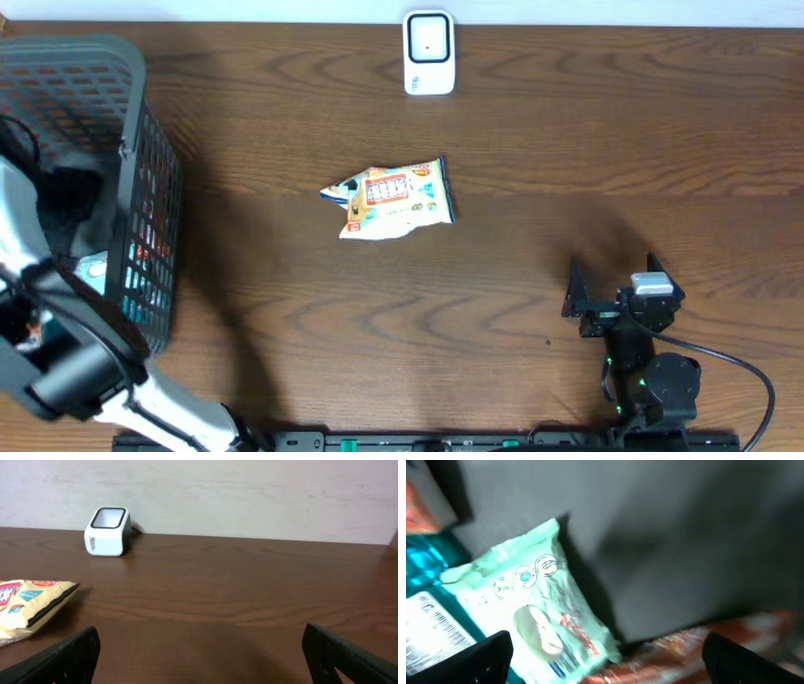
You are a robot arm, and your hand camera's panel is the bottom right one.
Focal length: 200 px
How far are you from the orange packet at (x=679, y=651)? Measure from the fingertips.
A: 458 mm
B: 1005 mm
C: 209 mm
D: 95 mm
D
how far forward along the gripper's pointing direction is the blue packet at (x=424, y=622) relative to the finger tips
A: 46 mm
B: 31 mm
B
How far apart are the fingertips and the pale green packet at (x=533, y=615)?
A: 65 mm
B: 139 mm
A
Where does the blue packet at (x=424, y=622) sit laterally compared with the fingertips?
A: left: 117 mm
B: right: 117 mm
A
